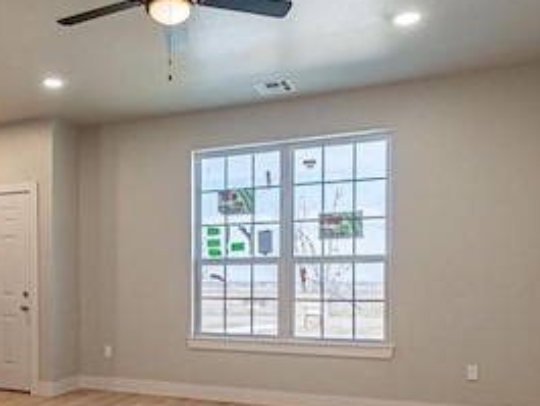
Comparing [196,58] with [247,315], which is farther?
[247,315]

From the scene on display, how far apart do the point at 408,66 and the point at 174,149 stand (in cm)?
228

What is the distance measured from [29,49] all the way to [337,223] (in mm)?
2961

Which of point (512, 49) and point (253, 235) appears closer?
point (512, 49)

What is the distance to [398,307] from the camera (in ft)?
17.1

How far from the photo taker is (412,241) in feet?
17.3

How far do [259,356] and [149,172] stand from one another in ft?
7.11

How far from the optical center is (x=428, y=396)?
501 cm

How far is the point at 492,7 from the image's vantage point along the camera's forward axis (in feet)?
13.4

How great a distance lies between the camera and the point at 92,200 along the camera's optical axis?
6175 millimetres

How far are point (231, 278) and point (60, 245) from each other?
5.86ft

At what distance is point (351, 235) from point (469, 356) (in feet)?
4.55

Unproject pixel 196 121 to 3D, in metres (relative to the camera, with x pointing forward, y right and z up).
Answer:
(5.98, -0.76, 0.78)

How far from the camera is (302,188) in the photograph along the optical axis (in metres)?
5.69

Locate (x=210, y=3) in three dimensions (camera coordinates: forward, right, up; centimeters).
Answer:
(312, -32, 98)

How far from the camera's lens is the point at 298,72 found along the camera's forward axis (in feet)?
16.5

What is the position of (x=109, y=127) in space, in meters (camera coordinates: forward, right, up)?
(6.24, -1.73, 0.79)

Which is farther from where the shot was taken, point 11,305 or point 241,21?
point 11,305

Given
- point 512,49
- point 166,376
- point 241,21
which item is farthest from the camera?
point 166,376

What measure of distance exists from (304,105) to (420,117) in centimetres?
100

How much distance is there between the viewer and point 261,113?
19.0ft

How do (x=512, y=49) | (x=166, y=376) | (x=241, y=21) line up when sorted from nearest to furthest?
(x=241, y=21), (x=512, y=49), (x=166, y=376)

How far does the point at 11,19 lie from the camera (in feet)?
12.2
